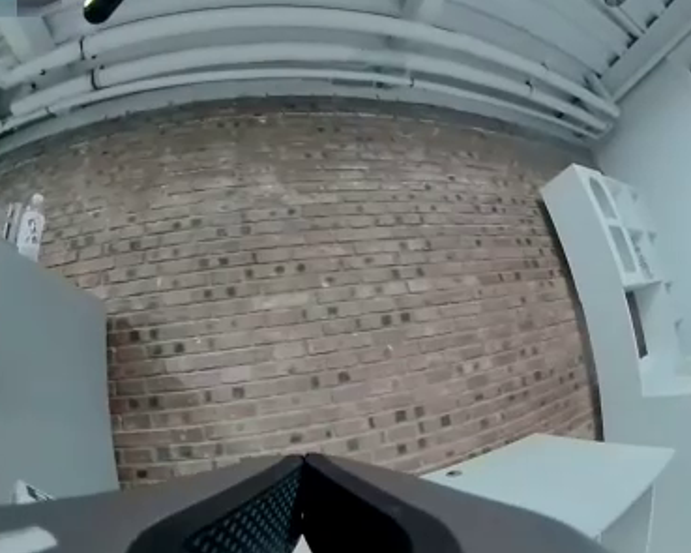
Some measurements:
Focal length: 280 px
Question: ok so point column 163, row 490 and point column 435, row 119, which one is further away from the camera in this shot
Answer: Point column 435, row 119 is farther.

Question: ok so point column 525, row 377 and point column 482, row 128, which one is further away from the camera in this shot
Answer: Point column 482, row 128 is farther.

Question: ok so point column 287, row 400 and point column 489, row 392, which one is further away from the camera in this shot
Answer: Point column 489, row 392 is farther.

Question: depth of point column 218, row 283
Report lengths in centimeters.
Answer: Roughly 92.7 centimetres from the viewpoint.

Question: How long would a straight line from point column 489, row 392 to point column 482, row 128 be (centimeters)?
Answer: approx 157.0 centimetres

